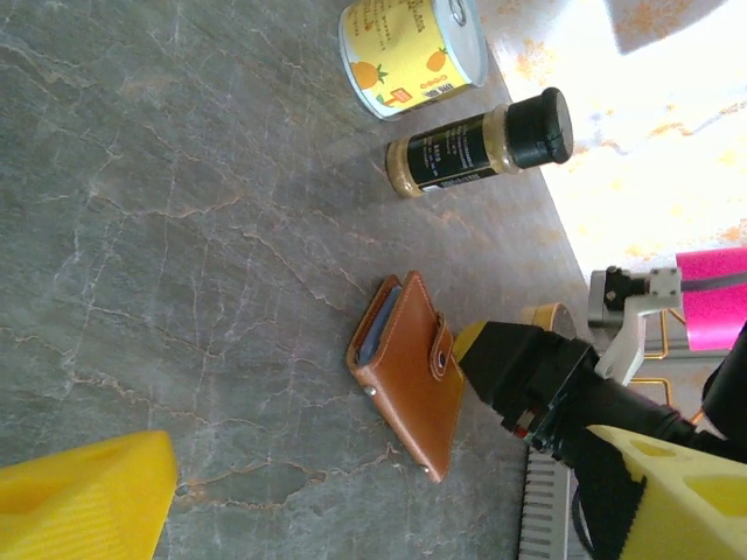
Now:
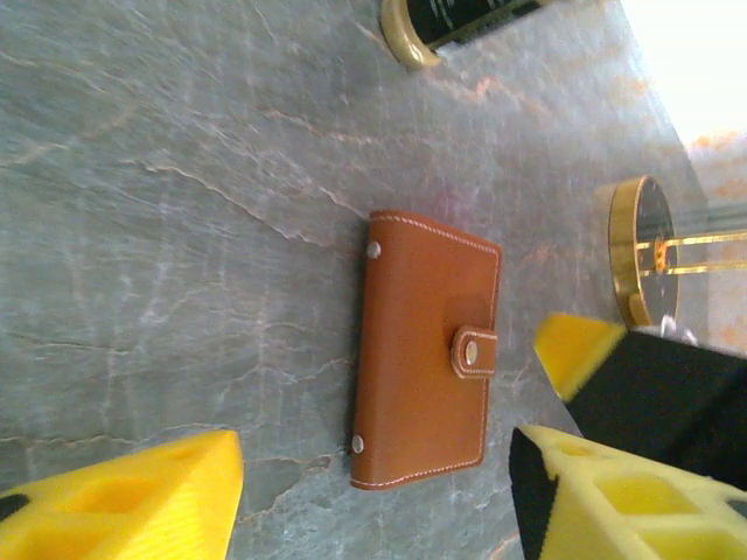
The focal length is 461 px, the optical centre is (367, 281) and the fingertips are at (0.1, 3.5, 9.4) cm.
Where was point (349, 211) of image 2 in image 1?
[356, 288]
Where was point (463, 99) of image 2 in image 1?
[433, 223]
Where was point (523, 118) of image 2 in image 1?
[472, 243]
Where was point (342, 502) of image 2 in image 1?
[330, 514]
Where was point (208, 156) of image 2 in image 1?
[278, 233]
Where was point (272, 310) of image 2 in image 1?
[302, 349]
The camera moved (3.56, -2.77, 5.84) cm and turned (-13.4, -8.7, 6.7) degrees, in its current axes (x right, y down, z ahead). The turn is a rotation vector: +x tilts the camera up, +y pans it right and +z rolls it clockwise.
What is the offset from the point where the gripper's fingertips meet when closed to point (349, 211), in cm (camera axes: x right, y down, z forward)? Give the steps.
In image 1: (356, 288)
Lens distortion: small
Corrected for the turn = (356, 288) rotated by (13.4, 8.7, -6.7) degrees = (422, 175)
Shift in x = 422 - 349 = 73 px
Pixels from centre = 422 - 367 = 55 px
Depth = (focal length * move right - pixels from centre * move ahead) / shift = (461 * 3.56 - 55 * 5.84) / 73 = (1641.16 - 321.2) / 73 = 1319.96 / 73 = 18.1 cm
Right of the camera = (x - centre x) * depth / focal length = (349 - 367) * 18.1 / 461 = -0.7 cm
Down from the camera = (y - centre y) * depth / focal length = (211 - 281) * 18.1 / 461 = -2.7 cm
From the fingertips = (right, down, depth) - fingertips = (-0.7, -2.7, 18.1) - (0.1, 3.5, 9.4) = (-0.8, -6.2, 8.7) cm
Between the fingers? no
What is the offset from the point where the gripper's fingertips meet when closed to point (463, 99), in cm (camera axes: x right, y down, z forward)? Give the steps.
In image 1: (433, 223)
Lens distortion: small
Corrected for the turn = (433, 223) rotated by (13.4, 8.7, -6.7) degrees = (499, 91)
Shift in x = 499 - 463 = 36 px
Pixels from centre = 499 - 367 = 132 px
Depth = (focal length * move right - pixels from centre * move ahead) / shift = (461 * 3.56 - 132 * 5.84) / 36 = (1641.16 - 770.88) / 36 = 870.28 / 36 = 24.2 cm
Right of the camera = (x - centre x) * depth / focal length = (463 - 367) * 24.2 / 461 = 5.0 cm
Down from the camera = (y - centre y) * depth / focal length = (99 - 281) * 24.2 / 461 = -9.6 cm
From the fingertips = (right, down, depth) - fingertips = (5.0, -9.6, 24.2) - (0.1, 3.5, 9.4) = (4.9, -13.1, 14.8) cm
Between the fingers? no
